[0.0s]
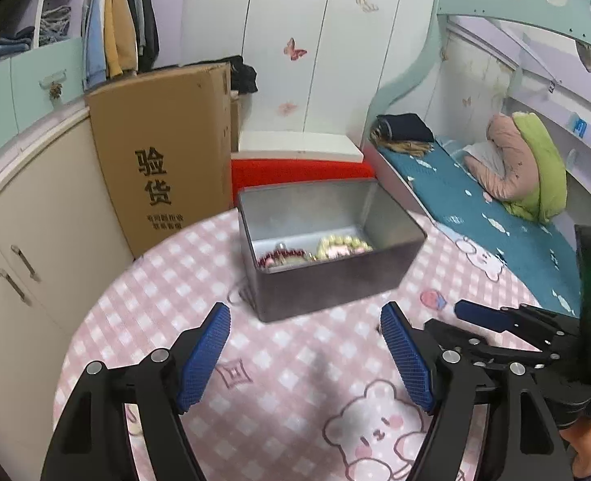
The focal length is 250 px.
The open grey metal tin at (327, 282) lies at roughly eighteen centimetres from the camera.
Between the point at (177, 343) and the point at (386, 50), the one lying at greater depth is the point at (386, 50).
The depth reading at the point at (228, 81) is seventy-nine centimetres.
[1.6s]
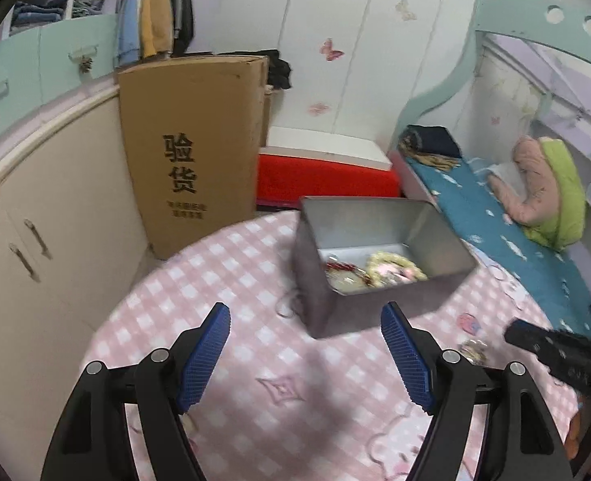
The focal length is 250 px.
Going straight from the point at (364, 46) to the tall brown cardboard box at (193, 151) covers one hundred eight centimetres.
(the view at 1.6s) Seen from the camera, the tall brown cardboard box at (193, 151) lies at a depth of seventy-two centimetres.
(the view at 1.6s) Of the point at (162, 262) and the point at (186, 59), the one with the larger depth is the point at (162, 262).
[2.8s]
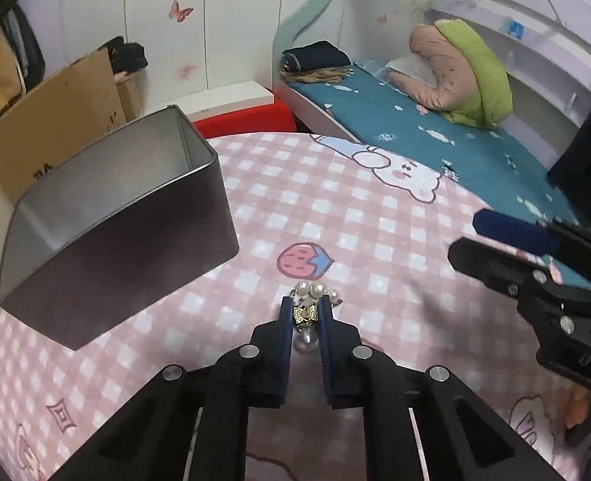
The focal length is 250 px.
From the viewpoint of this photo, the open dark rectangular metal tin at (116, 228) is nine centimetres away.
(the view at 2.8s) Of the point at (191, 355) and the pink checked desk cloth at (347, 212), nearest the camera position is the point at (191, 355).
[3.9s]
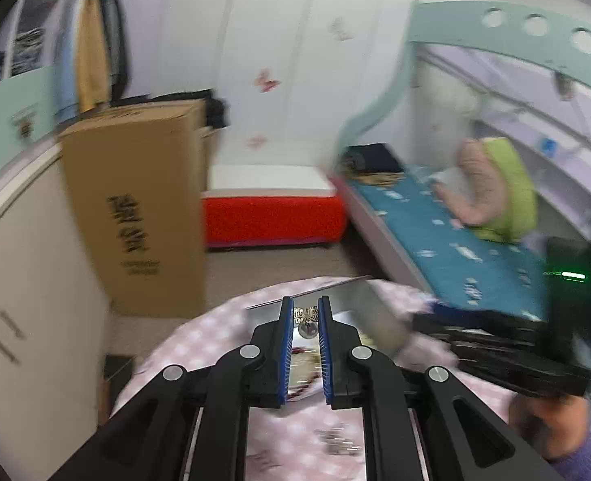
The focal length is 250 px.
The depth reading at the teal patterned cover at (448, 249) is one hundred centimetres.
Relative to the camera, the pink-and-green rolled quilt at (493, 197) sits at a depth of one hundred six centimetres.
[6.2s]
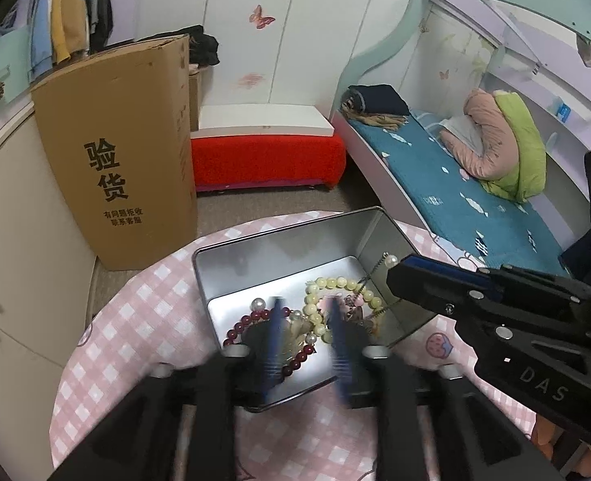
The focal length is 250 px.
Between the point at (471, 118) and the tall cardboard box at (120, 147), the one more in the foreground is the tall cardboard box at (120, 147).
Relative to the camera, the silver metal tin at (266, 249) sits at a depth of seventeen centimetres.
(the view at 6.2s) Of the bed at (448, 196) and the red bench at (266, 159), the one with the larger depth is the red bench.
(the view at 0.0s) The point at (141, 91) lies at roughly fifty-three centimetres from the camera.
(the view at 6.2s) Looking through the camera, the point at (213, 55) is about eighty-five centimetres away.
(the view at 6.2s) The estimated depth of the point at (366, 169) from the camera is one hundred thirteen centimetres.
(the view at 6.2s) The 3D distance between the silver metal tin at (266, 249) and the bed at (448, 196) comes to one hundred one centimetres.
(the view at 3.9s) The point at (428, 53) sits one hundred twelve centimetres from the camera.
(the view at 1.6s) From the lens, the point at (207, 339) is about nine centimetres away.
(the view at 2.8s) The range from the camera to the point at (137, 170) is sixteen centimetres.
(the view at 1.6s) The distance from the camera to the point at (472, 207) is one hundred centimetres.
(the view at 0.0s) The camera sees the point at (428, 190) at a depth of one hundred centimetres.
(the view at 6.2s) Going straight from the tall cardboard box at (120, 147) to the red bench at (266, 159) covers seventy-one centimetres.
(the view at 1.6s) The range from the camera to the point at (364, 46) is one hundred three centimetres.
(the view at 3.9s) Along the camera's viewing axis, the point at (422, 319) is eighteen centimetres out.
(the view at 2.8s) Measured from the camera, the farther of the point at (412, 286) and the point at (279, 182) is the point at (279, 182).
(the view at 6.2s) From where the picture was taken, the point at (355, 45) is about one hundred five centimetres away.
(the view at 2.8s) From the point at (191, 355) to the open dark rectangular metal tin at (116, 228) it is seven centimetres.
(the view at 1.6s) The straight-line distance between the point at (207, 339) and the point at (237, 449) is eleven centimetres.
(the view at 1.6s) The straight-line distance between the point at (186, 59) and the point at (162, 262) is eighty-eight centimetres.
